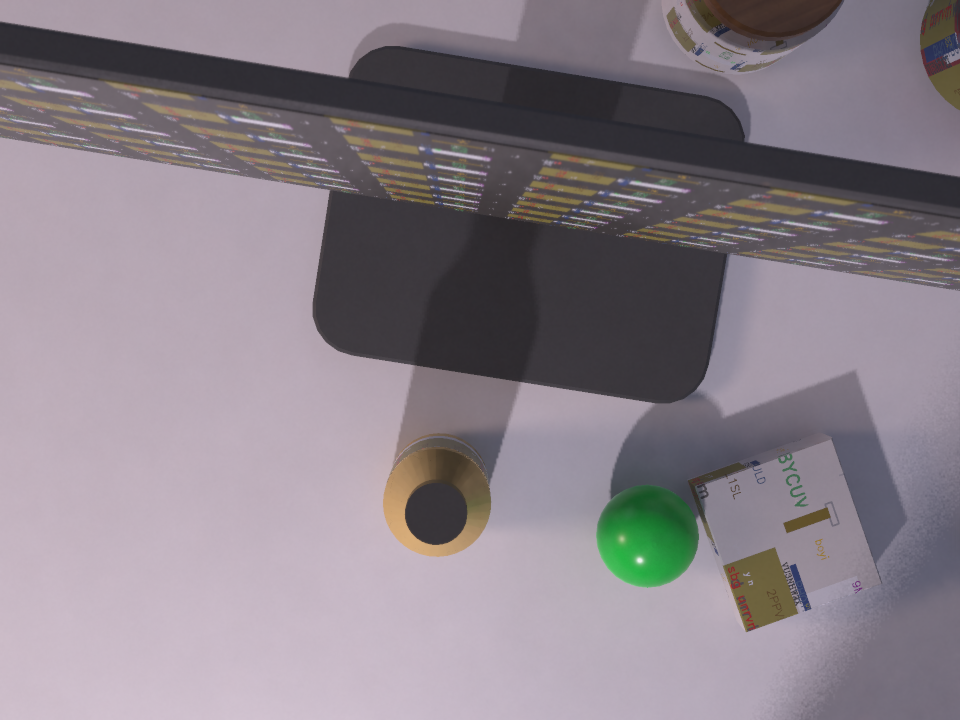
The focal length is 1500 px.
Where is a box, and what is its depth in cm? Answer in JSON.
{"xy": [784, 531], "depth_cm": 80.7}
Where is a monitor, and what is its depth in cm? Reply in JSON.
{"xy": [503, 168], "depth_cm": 40.0}
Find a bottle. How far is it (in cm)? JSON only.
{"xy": [437, 495], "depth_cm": 71.7}
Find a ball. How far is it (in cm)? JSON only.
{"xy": [647, 536], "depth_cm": 78.0}
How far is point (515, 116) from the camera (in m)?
0.33
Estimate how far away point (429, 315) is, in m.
0.82
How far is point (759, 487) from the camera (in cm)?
80.6
